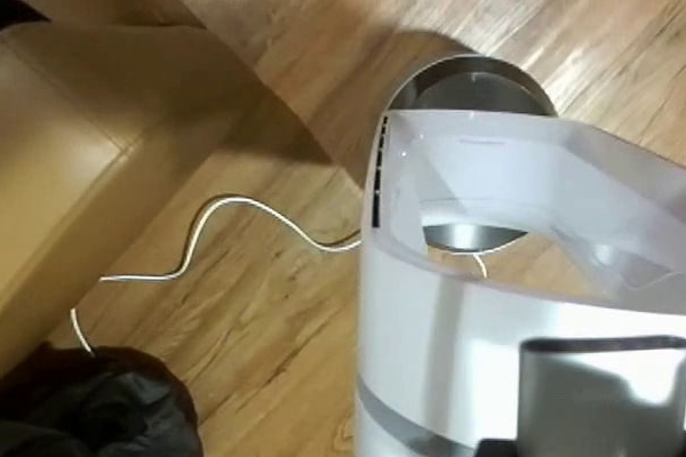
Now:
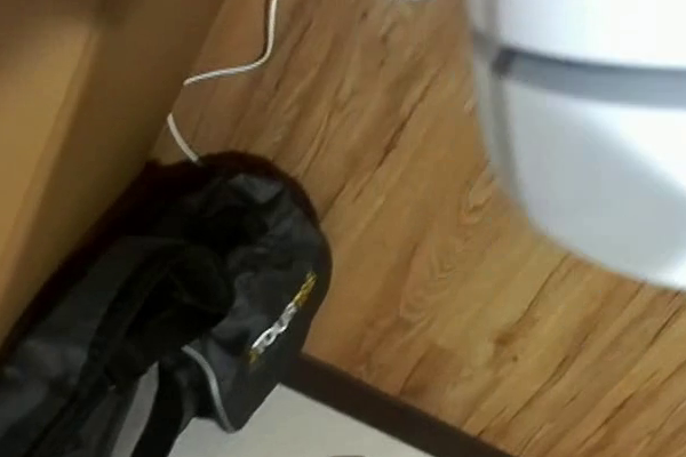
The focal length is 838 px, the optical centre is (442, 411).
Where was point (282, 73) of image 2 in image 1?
[192, 289]
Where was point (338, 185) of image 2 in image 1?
[224, 395]
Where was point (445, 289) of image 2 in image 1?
out of view
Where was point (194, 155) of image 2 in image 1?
[88, 346]
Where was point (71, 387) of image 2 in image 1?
out of view
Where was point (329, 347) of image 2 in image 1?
out of view
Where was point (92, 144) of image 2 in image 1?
out of view
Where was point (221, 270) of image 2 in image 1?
out of view
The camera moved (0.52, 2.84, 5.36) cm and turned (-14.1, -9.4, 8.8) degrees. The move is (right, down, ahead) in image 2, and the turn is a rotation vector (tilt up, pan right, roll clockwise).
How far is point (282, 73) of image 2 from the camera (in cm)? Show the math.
Match in image 1: (192, 289)
Lens distortion: small
Corrected for the turn = (192, 289) rotated by (14.1, 9.4, -8.8) degrees = (293, 107)
Parallax in y = 107 - 73 = 34 px
Pixels from centre = 107 - 411 = -304 px
Depth = (focal length * move down - pixels from centre * move ahead) / parallax = (838 * 2.84 - (-304) * 5.36) / 34 = (2379.92 - (-1629.44)) / 34 = 4009.36 / 34 = 117.9 cm
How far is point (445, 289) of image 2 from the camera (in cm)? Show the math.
Match in image 1: out of view, so can't triangulate
Depth by eye ~ 139.4 cm
